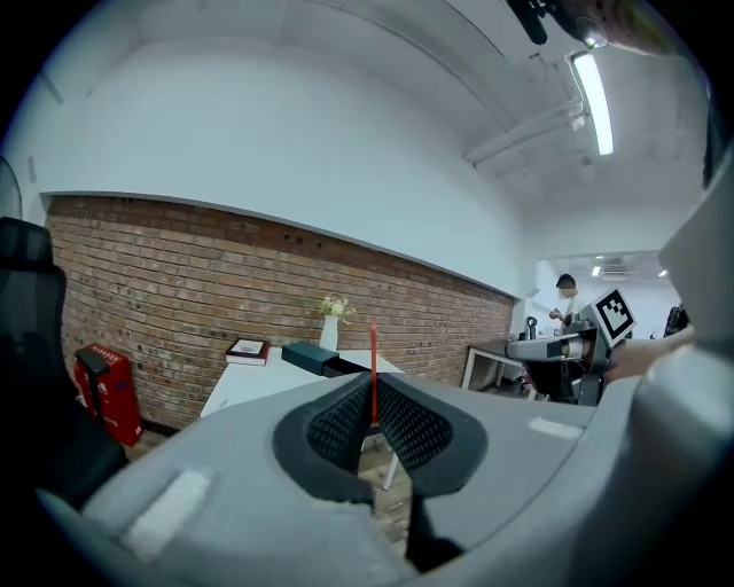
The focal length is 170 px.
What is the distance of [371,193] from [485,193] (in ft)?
5.369

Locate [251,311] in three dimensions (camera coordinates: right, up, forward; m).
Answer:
(-0.639, -0.110, 0.835)

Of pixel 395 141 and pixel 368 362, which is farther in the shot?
pixel 395 141

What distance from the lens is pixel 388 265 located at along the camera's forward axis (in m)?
1.227

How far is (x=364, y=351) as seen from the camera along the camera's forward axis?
3.731 feet

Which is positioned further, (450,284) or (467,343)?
(467,343)

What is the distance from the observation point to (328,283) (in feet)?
3.395

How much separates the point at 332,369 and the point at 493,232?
2.195m

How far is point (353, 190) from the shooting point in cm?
93.8

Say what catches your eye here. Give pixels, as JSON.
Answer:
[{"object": "thin red stick", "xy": [374, 364]}]

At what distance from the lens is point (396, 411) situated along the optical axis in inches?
3.12

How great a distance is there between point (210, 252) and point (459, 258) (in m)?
1.766

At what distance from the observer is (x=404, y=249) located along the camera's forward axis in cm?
111.1

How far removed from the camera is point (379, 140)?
1005 mm

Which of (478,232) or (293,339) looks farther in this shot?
(478,232)

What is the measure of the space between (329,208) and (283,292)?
0.535m

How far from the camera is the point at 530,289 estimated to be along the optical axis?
7.642ft

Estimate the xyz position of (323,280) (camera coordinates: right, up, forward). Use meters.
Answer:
(-0.272, 0.065, 1.020)
